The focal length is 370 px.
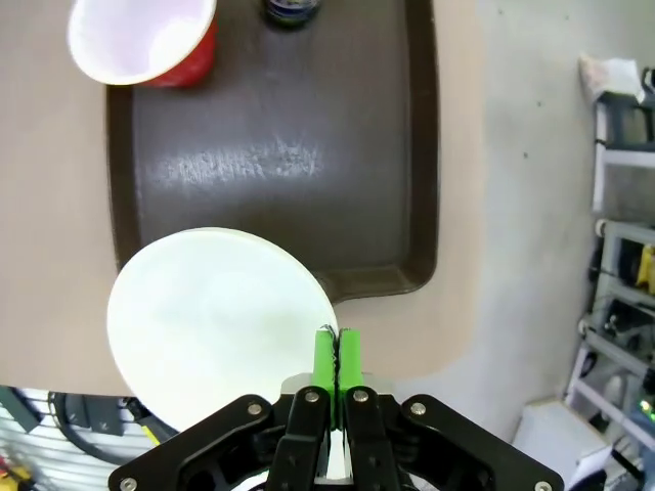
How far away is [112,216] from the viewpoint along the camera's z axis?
10.80 inches

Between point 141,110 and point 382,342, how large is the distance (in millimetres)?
325

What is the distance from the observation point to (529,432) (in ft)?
5.240

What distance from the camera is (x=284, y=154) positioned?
31.2 centimetres

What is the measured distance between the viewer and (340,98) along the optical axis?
30.8 centimetres

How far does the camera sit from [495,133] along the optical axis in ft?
4.220

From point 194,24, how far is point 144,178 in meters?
0.157

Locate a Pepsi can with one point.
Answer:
[292,11]

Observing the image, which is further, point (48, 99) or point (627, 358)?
point (627, 358)

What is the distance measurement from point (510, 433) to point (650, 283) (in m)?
1.078

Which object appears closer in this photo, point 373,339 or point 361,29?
point 361,29

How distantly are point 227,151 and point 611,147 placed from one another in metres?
1.792

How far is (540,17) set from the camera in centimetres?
118.6

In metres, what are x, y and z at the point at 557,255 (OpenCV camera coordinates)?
(1.017, 0.007, 1.469)

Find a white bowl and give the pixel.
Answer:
(217, 316)

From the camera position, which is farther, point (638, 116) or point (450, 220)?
point (638, 116)

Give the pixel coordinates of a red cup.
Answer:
(144, 42)

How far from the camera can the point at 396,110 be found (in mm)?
320

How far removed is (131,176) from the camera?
11.42 inches

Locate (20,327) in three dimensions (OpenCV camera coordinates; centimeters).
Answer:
(-35.1, 8.4, 30.7)
